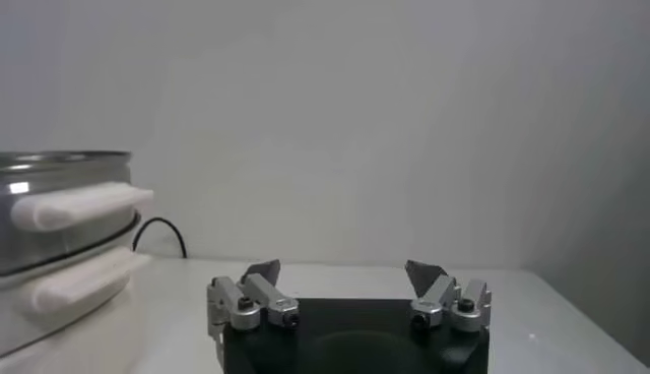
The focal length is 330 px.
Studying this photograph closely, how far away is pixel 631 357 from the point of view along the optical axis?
35.1 centimetres

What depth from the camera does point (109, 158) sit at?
0.30 metres

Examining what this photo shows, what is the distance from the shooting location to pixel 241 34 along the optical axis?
0.56 metres

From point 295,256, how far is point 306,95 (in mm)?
288

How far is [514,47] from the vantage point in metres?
0.50

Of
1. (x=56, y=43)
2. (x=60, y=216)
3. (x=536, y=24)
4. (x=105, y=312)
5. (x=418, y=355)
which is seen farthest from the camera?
(x=56, y=43)

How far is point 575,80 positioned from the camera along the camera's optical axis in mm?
502

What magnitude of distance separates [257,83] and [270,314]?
19.41 inches

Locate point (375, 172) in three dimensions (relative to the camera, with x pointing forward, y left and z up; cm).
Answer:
(56.5, -7.9, 2.7)

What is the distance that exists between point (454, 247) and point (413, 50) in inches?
13.15

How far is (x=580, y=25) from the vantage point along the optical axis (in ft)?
1.60

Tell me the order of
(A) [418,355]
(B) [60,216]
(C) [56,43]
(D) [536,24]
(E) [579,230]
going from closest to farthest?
(A) [418,355] → (B) [60,216] → (D) [536,24] → (E) [579,230] → (C) [56,43]

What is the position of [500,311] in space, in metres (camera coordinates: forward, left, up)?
(0.444, -0.231, -0.165)

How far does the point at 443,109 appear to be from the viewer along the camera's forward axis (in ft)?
1.75

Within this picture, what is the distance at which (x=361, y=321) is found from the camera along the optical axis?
147mm

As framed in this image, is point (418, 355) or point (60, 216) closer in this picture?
point (418, 355)

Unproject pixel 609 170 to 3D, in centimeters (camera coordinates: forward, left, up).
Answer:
(52.0, -44.4, 2.9)

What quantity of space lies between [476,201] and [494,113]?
0.14 m

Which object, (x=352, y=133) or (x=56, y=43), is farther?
(x=56, y=43)

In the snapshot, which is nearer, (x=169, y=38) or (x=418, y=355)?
(x=418, y=355)

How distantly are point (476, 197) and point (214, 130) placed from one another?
46.7 centimetres

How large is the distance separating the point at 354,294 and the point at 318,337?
0.38 m

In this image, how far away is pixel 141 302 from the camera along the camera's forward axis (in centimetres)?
47.8
